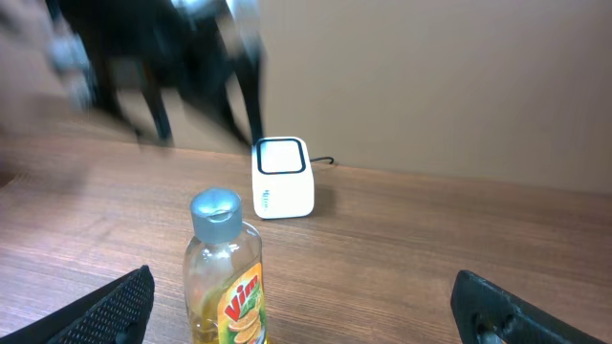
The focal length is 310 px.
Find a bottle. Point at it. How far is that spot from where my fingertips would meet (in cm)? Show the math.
Where the fingertips would meet: at (302, 285), depth ≈ 9.5 cm
Bottle: at (222, 263), depth ≈ 19.8 cm
Ahead = object depth − fingertip depth = 19.8 − 9.5 = 10.3 cm
Right of the fingertips ≈ -5.1 cm
Down from the fingertips ≈ 2.4 cm
Distance = √(ahead² + right² + down²) = √(10.3² + (-5.1)² + 2.4²) = 11.7 cm
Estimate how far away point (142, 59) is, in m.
0.166
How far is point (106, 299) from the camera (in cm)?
7.3
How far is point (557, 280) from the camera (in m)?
0.354
